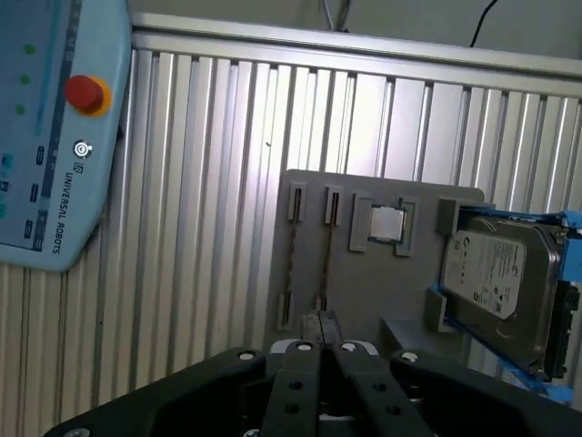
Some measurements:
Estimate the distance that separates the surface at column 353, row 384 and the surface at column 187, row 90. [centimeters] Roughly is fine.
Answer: 34cm
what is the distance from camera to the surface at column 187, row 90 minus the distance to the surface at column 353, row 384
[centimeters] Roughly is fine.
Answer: 27cm
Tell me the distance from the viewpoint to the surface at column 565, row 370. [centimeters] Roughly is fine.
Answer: 23cm
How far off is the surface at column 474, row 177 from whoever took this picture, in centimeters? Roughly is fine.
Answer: 37cm
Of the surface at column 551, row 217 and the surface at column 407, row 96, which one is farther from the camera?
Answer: The surface at column 407, row 96
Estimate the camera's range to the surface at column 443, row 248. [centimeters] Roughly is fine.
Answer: 37cm
